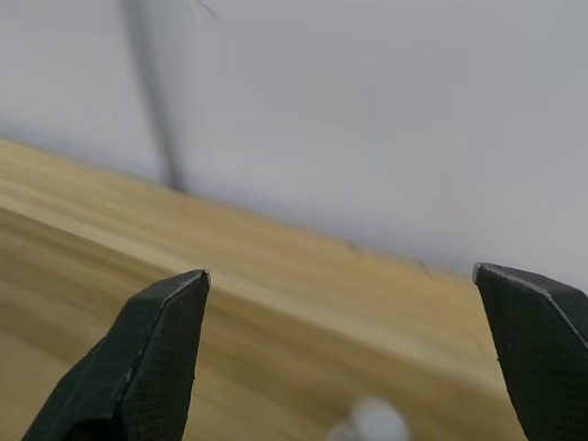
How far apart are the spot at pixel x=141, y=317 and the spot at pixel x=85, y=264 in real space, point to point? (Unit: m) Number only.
0.116
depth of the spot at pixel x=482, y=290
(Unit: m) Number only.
0.092
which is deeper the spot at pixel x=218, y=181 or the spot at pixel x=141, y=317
spot at pixel x=218, y=181
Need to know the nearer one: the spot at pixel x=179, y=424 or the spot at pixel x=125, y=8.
spot at pixel x=179, y=424
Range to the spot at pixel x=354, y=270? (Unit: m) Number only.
0.178
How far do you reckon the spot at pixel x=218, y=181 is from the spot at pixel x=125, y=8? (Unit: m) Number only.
0.098
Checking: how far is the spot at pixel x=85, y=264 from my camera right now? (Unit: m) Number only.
0.172
